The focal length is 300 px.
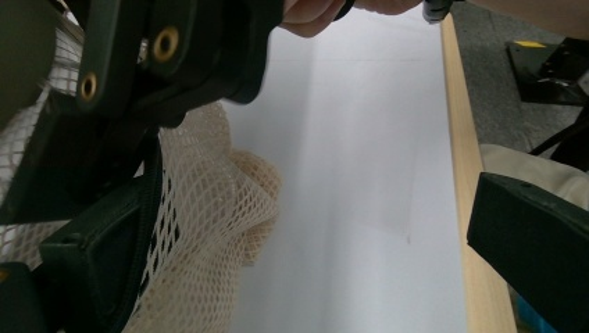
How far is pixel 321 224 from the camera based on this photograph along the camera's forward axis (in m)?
0.24

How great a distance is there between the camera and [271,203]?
234mm

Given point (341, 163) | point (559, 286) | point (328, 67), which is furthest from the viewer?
point (328, 67)

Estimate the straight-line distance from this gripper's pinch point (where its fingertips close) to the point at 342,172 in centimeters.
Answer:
15.3

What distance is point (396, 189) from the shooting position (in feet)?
0.83

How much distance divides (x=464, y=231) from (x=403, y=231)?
0.152 feet

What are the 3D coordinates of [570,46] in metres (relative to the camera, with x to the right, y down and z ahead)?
(0.896, -0.392, 0.976)

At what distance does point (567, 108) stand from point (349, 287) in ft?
4.11

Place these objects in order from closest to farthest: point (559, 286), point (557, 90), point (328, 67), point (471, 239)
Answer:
1. point (559, 286)
2. point (471, 239)
3. point (328, 67)
4. point (557, 90)

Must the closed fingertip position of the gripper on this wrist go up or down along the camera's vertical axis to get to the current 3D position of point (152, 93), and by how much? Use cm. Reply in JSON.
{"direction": "up", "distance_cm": 2.2}

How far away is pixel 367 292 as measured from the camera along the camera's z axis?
0.21 meters

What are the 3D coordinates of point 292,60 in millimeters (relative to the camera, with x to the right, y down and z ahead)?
(-3, -121, 341)

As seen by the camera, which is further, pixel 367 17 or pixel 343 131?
pixel 367 17

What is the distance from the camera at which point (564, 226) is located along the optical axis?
63mm

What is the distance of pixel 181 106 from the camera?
0.07 metres

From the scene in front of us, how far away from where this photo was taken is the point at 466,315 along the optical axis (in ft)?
0.66

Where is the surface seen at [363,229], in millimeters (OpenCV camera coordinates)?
(54, 49, 236)

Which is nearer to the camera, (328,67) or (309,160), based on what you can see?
(309,160)

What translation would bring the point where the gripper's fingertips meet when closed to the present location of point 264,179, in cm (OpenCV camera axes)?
(-3.3, 0.3, 12.6)

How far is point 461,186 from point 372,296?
0.394 feet

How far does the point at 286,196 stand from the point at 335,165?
51 mm

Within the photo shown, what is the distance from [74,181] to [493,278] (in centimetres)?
25.1

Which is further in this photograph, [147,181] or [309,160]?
[309,160]

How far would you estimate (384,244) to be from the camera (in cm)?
22.9

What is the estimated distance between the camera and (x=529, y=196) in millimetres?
71

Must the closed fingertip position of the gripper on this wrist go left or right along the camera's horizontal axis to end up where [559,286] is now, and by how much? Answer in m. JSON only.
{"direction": "right", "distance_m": 0.048}

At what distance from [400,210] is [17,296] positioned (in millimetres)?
235
